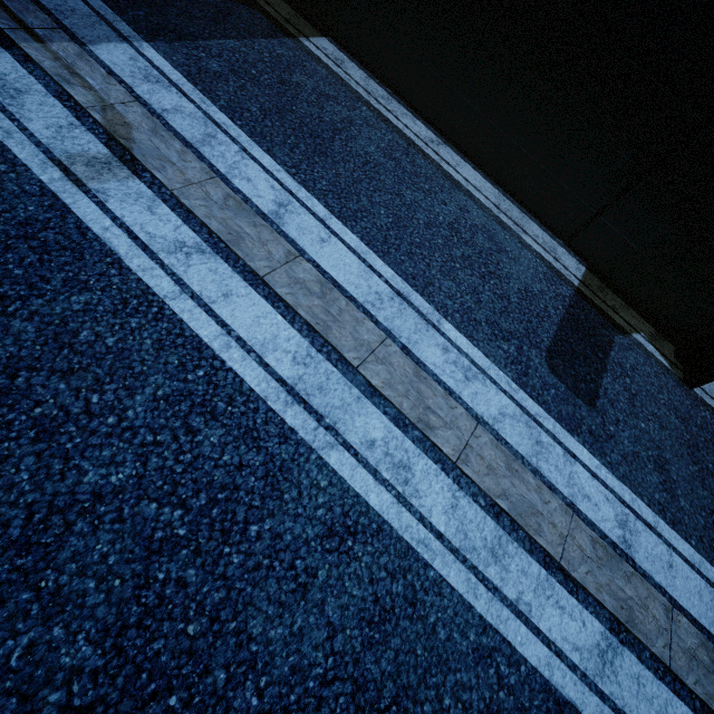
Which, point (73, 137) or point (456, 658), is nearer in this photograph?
point (456, 658)

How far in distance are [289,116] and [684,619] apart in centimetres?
723

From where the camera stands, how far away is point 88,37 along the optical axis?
13.6 ft

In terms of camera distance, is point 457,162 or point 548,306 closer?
point 548,306

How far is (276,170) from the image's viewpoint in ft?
14.0

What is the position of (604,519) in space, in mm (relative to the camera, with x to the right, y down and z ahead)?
(2529, 1662, 3654)

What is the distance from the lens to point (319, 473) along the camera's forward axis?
275cm

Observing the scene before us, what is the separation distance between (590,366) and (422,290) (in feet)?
8.61

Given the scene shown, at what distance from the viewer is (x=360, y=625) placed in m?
2.38

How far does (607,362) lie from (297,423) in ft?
15.0

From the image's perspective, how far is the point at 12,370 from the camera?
2.31 meters

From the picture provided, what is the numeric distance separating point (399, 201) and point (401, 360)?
2.61m

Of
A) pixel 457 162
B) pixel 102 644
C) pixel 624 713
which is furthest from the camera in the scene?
pixel 457 162

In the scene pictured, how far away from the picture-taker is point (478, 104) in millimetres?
5898

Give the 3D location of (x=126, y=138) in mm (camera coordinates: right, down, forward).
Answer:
(-2306, -2184, 3574)

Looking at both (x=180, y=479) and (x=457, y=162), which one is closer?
(x=180, y=479)

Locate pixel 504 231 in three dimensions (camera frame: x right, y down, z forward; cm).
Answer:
(236, -200, 570)

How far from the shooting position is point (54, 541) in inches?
78.8

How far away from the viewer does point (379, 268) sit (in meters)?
4.14

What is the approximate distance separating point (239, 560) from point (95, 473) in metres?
1.05

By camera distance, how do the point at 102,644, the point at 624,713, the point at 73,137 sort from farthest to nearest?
the point at 73,137, the point at 624,713, the point at 102,644

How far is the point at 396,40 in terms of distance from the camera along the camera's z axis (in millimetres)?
6074

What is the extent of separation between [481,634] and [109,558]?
8.45 ft
